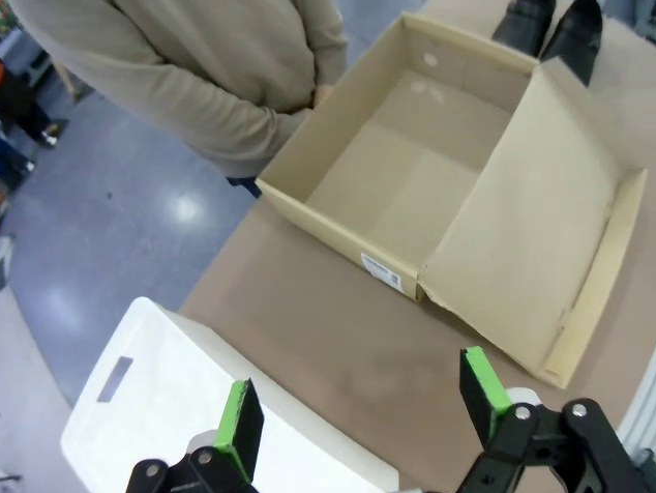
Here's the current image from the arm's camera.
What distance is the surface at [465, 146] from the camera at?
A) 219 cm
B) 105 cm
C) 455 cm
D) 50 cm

D)

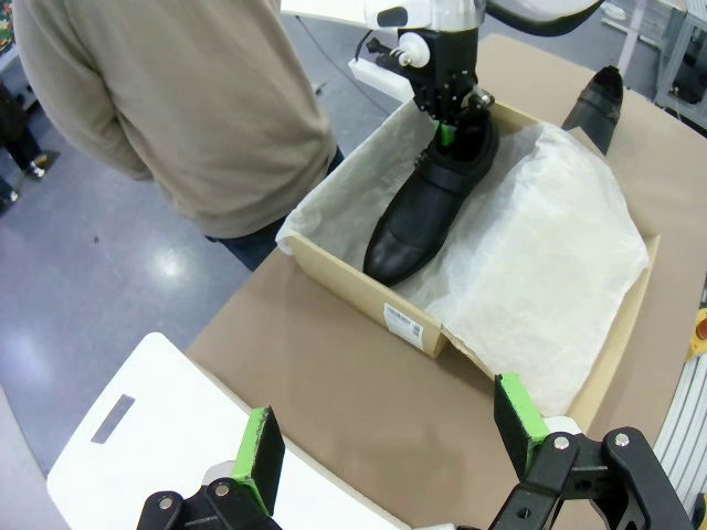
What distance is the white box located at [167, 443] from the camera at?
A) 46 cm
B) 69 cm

A)

